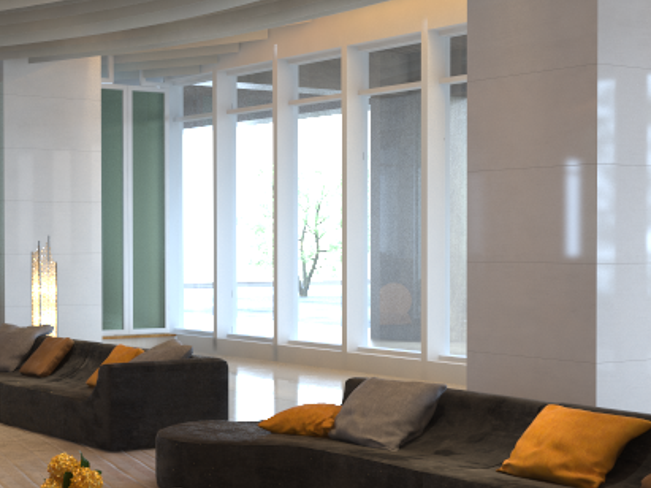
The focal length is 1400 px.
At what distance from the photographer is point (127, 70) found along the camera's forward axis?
714 inches

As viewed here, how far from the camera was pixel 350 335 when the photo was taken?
49.8 ft

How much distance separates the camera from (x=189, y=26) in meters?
14.6

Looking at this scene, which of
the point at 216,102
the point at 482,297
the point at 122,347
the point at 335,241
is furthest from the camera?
the point at 216,102

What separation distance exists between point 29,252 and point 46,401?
23.4ft

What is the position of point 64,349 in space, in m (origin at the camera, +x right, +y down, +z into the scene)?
(-2.08, 0.84, 11.23)

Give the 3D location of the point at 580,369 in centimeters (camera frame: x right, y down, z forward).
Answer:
(162, 80, 887)

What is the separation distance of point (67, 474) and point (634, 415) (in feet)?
8.73

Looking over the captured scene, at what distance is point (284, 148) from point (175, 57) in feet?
7.16

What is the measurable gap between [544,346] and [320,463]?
98.1 inches

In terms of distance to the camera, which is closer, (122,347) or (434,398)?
(434,398)

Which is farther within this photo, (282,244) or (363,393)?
(282,244)

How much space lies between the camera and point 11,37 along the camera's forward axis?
1520cm

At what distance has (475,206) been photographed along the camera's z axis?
9.70m

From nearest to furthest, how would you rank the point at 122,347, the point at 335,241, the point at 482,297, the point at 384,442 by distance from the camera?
the point at 384,442
the point at 482,297
the point at 122,347
the point at 335,241

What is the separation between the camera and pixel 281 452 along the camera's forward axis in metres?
7.36

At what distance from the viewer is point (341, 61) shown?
15.2 m

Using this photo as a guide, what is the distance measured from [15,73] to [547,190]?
9291 mm

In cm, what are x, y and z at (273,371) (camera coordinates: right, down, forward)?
(-56, 137, 1506)

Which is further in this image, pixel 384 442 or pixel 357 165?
pixel 357 165

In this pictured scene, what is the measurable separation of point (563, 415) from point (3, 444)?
4.55 meters

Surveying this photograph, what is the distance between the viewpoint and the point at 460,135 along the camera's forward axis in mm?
13942

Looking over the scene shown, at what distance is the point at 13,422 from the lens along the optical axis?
34.2 feet
